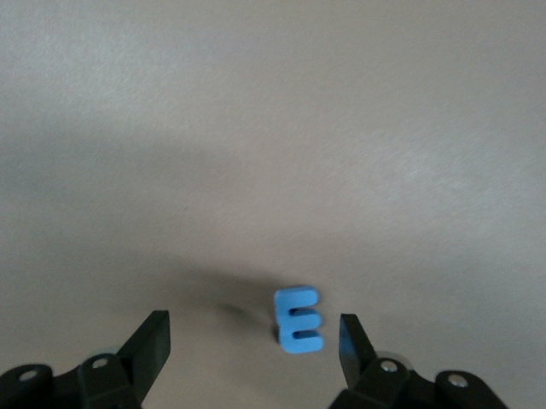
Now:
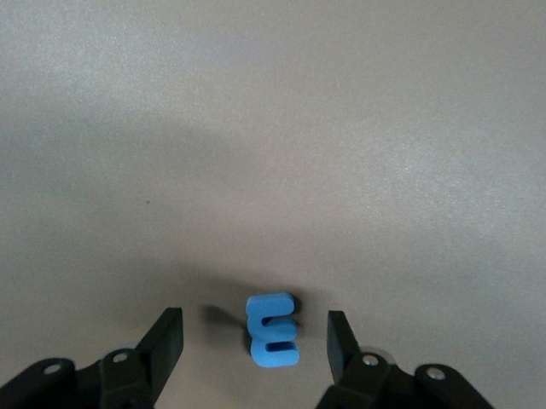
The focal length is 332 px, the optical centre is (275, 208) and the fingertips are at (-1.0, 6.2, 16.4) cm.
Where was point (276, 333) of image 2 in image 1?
[302, 322]
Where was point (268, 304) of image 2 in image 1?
[293, 296]
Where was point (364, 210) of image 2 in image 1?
[377, 210]
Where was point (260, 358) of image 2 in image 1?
[288, 345]
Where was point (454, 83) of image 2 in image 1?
[453, 95]
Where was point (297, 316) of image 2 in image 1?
[320, 307]
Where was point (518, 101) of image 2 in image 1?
[512, 109]
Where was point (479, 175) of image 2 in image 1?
[478, 176]
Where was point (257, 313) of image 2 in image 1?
[284, 305]
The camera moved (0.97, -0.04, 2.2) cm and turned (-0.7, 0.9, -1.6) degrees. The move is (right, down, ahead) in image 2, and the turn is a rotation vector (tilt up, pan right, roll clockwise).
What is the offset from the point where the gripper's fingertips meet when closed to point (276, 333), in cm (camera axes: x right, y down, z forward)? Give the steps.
Same point in image 1: (302, 322)
Lens distortion: small
Corrected for the turn = (302, 322) rotated by (0.7, -0.9, 1.6) degrees = (294, 318)
Disparity in x = 294 - 276 = 18 px
Pixels from centre = 294 - 275 = 19 px
Depth = (focal length * move right - pixels from centre * move ahead) / disparity = (332 * 0.97 - 19 * 2.2) / 18 = (322.04 - 41.8) / 18 = 280.24 / 18 = 15.6 cm
Right of the camera = (x - centre x) * depth / focal length = (276 - 275) * 15.6 / 332 = 0.0 cm
Down from the camera = (y - centre y) * depth / focal length = (333 - 208) * 15.6 / 332 = 5.9 cm
From the fingertips = (right, down, depth) - fingertips = (0.0, 5.9, 15.6) - (-1.0, 6.2, 16.4) = (1.0, -0.3, -0.8) cm
Between the fingers? yes
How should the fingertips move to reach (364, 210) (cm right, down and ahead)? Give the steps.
Same point in image 1: (377, 210)
Lens distortion: small
Corrected for the turn = (377, 210) rotated by (0.7, -0.9, 1.6) degrees = (371, 209)
Disparity in x = 371 - 364 = 7 px, too small to triangulate
Depth by eye ≈ 16.6 cm
Right of the camera = (x - centre x) * depth / focal length = (364 - 275) * 16.6 / 332 = 4.5 cm
Down from the camera = (y - centre y) * depth / focal length = (210 - 208) * 16.6 / 332 = 0.1 cm
From the fingertips = (right, down, depth) - fingertips = (4.5, 0.1, 16.6) - (-1.0, 6.2, 16.4) = (5.5, -6.1, 0.2) cm
Between the fingers? no
